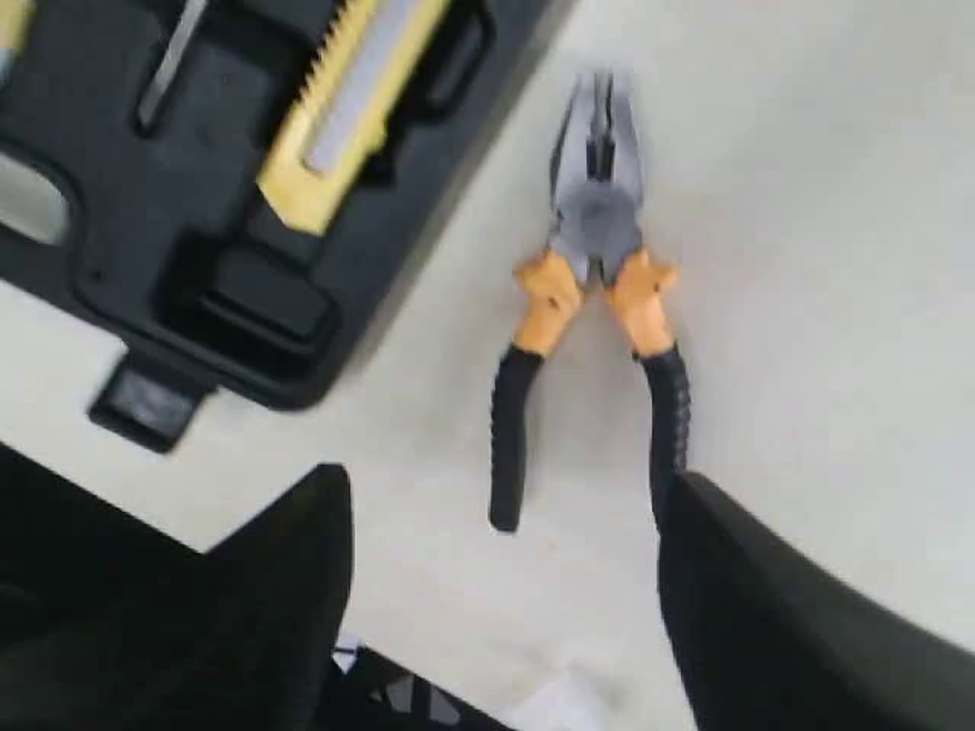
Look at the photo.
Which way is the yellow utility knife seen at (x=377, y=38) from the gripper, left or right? left
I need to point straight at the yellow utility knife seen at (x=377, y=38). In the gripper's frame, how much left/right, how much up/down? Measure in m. 0.029 to the left, 0.077 up
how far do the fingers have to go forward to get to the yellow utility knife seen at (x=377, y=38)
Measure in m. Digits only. 0.111
